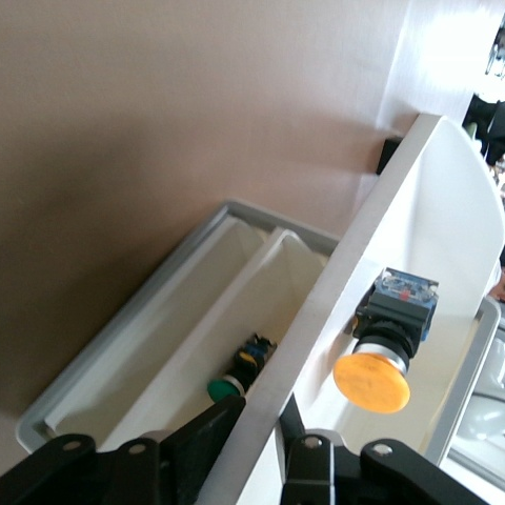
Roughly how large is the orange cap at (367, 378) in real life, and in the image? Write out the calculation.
Real span ~ 3.6 cm
Endpoints: (345, 356), (398, 409)
Span in pixels = sqrt((398 - 345)**2 + (409 - 356)**2) = 75 px
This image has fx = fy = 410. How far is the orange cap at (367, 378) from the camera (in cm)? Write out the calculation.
Distance from the camera = focal length * real span / span in pixels = 410 * 3.6 / 75 = 19.7 cm
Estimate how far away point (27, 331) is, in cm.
30.7
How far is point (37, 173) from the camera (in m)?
0.265
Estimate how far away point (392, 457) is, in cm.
10.7
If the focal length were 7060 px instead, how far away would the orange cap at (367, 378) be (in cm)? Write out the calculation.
Distance from the camera = focal length * real span / span in pixels = 7060 * 3.6 / 75 = 338.9 cm
